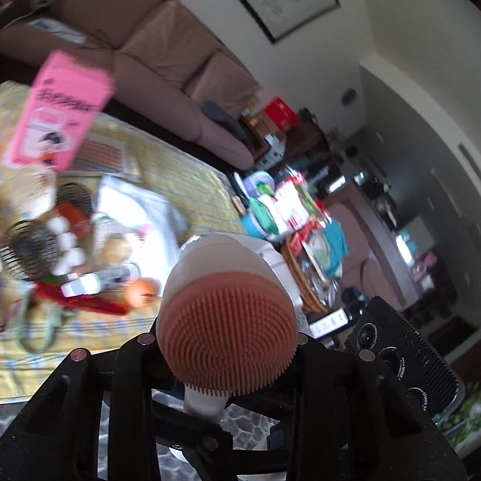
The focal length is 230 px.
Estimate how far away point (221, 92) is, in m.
1.490
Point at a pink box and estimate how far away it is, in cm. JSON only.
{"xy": [69, 91], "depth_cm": 17.2}
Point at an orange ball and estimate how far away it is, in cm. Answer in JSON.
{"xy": [139, 293], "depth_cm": 25.5}
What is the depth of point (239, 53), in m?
1.528
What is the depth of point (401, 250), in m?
1.789
